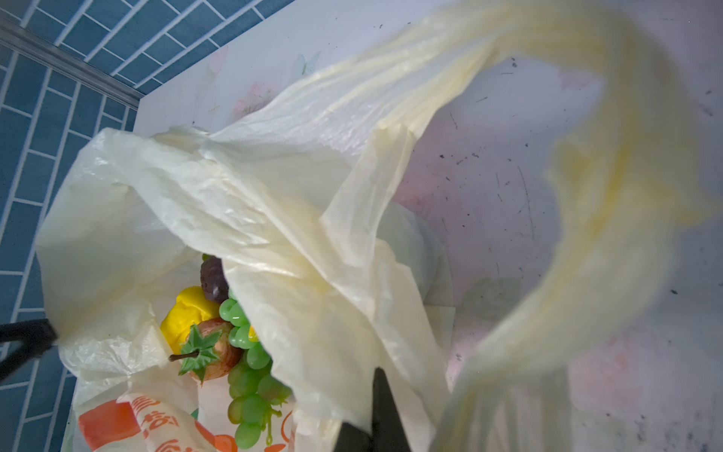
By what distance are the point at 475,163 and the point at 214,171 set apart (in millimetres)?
181

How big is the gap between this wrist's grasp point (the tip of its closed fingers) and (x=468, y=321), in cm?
11.7

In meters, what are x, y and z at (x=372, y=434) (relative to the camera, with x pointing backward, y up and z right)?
(-0.066, -0.049, 0.002)

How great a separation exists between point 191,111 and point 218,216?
0.501 meters

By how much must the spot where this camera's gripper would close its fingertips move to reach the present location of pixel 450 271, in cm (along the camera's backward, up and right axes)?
(-10.2, 2.3, 6.6)

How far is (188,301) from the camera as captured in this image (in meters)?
0.238

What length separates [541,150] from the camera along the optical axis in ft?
0.596

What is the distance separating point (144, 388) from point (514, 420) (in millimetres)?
298

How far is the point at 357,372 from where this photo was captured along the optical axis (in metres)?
0.088

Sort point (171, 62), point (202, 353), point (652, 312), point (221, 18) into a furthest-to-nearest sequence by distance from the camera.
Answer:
point (171, 62)
point (221, 18)
point (202, 353)
point (652, 312)

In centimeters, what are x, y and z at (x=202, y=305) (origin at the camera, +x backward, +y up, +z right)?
(-23.7, -6.3, -15.1)

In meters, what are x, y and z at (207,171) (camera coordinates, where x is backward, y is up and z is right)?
(-0.106, 0.024, -0.065)

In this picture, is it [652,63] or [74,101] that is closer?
[652,63]

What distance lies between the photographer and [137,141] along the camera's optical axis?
0.398 ft

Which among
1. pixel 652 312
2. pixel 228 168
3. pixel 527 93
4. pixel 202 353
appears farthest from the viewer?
pixel 202 353

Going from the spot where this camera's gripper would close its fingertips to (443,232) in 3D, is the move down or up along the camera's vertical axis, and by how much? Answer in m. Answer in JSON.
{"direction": "up", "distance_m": 0.051}

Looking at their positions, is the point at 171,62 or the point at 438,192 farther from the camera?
the point at 171,62

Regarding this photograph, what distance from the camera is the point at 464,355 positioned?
0.181 meters

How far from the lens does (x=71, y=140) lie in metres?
0.544

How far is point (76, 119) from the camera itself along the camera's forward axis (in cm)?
55.1

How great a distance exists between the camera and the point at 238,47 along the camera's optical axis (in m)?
0.424

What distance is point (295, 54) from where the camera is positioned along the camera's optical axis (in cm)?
34.8

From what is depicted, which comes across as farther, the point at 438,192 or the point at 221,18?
the point at 221,18

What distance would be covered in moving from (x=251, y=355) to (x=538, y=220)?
0.769ft

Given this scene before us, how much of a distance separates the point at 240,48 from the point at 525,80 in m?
0.436

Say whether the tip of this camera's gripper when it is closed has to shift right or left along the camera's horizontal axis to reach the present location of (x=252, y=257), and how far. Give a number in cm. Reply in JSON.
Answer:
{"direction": "left", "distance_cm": 4.3}

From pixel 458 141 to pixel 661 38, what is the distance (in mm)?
129
